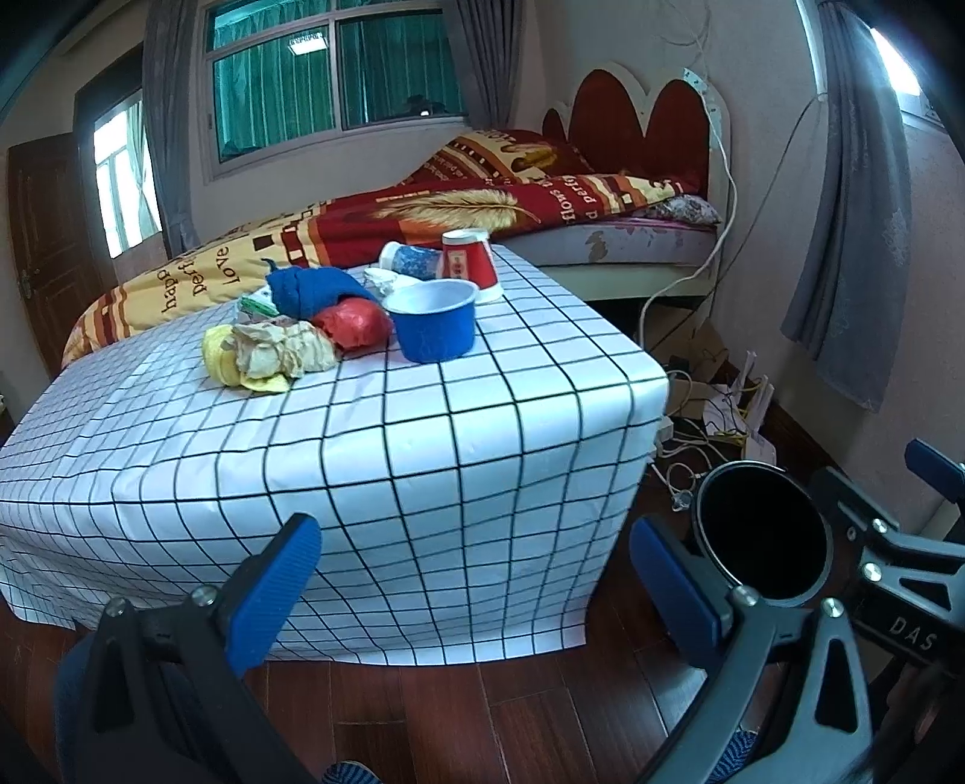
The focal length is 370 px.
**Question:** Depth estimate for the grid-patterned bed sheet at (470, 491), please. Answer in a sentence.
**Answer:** From the lens, the grid-patterned bed sheet at (470, 491) is about 27 cm away.

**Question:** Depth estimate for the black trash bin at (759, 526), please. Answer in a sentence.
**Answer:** From the lens, the black trash bin at (759, 526) is about 45 cm away.

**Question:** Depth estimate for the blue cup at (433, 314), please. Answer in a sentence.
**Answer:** From the lens, the blue cup at (433, 314) is about 28 cm away.

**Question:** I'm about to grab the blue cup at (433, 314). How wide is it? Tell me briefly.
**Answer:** Edge to edge, the blue cup at (433, 314) spans 7 cm.

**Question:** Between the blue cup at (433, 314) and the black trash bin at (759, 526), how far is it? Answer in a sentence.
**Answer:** distance from the black trash bin at (759, 526) to the blue cup at (433, 314) is roughly 59 cm

